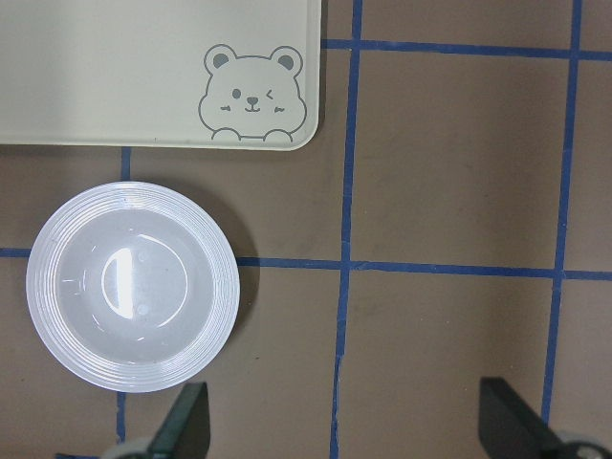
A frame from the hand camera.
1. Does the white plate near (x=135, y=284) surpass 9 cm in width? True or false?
true
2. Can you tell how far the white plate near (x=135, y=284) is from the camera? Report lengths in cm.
about 48.9 cm
